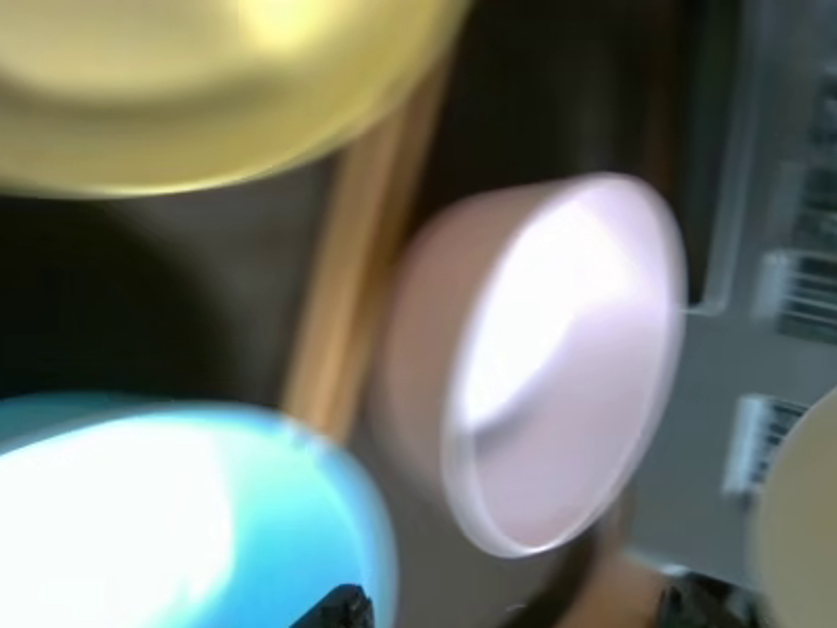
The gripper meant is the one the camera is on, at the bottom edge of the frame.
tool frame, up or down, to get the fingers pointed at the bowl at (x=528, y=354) You'd move down.
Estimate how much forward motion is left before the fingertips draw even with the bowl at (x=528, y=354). 0.17m from the fingertips.
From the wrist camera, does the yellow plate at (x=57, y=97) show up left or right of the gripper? The yellow plate at (x=57, y=97)? left.
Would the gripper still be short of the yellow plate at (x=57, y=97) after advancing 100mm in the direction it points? No.
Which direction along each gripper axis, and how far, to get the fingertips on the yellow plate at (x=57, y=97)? It's 0.08m left, 0.06m up and 0.06m forward.
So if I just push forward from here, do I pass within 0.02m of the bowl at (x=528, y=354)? No.
